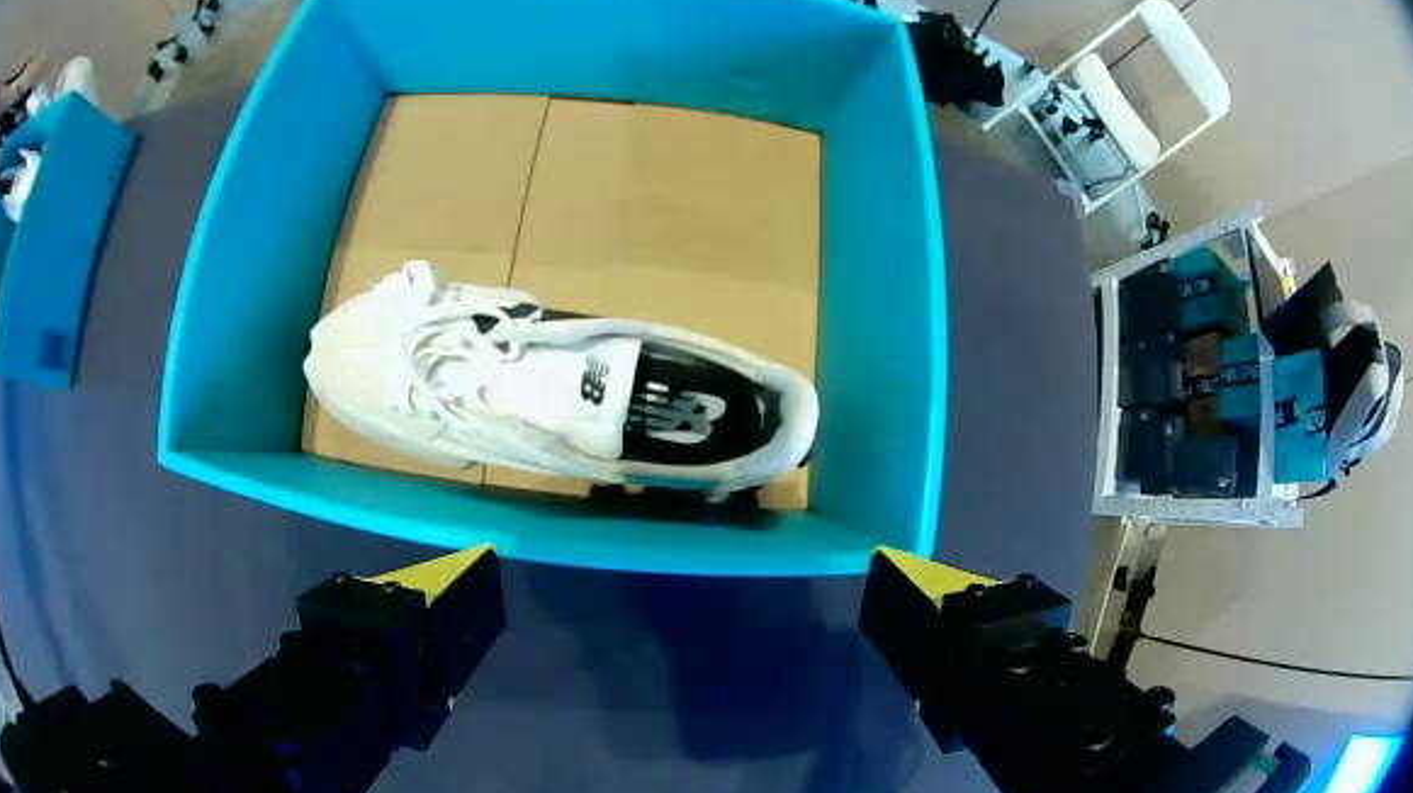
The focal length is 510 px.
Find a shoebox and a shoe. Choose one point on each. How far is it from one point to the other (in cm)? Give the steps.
Shoebox: pixel (660, 40), depth: about 27.8 cm
Shoe: pixel (453, 373), depth: about 22.4 cm
Difference in the image plane: about 23.1 cm
Depth difference = 27.8 - 22.4 = 5.4 cm
Distance = sqrt(difference in the image plane^2 + depth difference^2) = sqrt(23.1^2 + 5.4^2) = 23.7 cm
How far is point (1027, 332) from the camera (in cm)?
37.6
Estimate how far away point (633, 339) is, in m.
0.23
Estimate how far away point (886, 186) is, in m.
0.26
